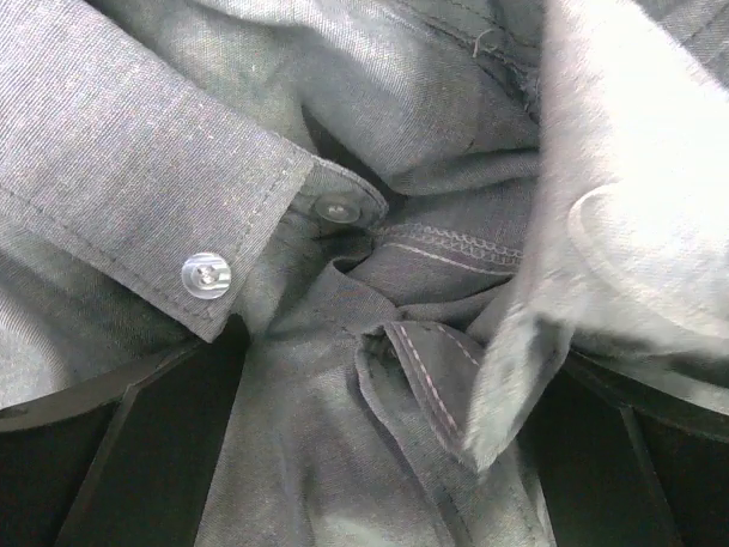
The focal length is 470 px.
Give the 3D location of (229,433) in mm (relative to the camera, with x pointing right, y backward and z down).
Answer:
(-36, -124, 43)

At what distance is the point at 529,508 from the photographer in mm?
104

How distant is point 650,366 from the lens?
0.09 metres

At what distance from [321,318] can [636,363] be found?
7.6 cm

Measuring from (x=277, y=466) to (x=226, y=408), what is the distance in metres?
0.03

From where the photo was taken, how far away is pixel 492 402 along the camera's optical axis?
0.09 meters

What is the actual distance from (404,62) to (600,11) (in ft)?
0.17

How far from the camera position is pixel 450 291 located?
0.391 ft

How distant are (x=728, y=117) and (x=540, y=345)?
0.05 metres

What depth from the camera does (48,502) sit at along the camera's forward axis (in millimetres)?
63

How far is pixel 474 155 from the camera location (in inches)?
4.79

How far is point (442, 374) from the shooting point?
0.10m

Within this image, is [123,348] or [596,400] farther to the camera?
[123,348]

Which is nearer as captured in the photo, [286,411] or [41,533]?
[41,533]

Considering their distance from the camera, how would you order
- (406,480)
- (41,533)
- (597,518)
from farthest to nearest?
(406,480) > (597,518) > (41,533)

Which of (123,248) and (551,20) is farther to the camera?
(123,248)

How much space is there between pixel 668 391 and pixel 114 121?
129 mm

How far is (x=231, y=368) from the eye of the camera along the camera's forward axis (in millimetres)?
133

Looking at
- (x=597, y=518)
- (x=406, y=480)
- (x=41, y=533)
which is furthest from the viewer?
(x=406, y=480)

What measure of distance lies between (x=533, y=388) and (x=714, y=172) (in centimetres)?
5.0

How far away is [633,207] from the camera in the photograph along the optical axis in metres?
0.08

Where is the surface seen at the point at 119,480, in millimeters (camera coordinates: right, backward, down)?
(-41, -78, 35)

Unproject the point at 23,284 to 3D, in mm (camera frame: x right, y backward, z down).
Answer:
(-82, -113, 3)
